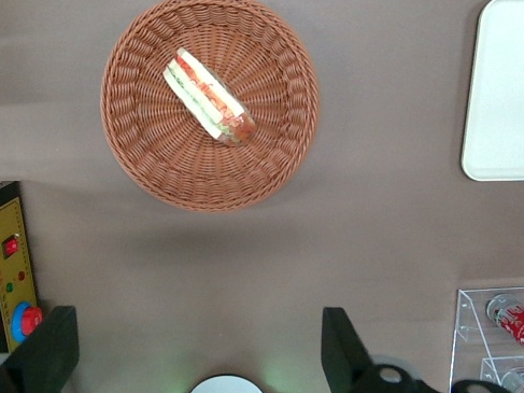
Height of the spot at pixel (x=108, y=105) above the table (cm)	5
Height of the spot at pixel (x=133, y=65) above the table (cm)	3
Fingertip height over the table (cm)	47
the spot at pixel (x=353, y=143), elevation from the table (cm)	0
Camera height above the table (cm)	62
